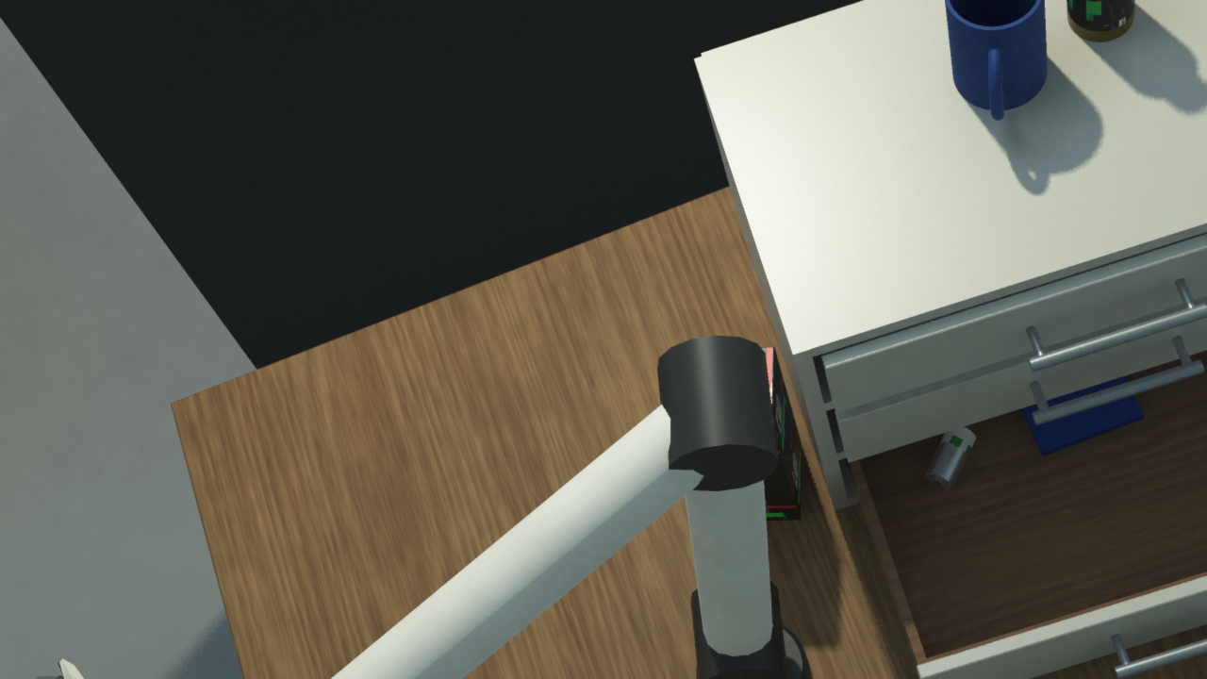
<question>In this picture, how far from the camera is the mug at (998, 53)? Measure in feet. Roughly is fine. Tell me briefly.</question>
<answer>Around 6 ft.</answer>
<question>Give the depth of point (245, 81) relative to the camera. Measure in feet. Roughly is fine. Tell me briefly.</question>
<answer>I'd estimate 8 ft.</answer>
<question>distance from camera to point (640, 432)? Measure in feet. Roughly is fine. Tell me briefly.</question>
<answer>5 ft, roughly.</answer>
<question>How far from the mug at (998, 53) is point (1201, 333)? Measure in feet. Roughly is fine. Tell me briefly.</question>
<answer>Roughly 1 ft.</answer>
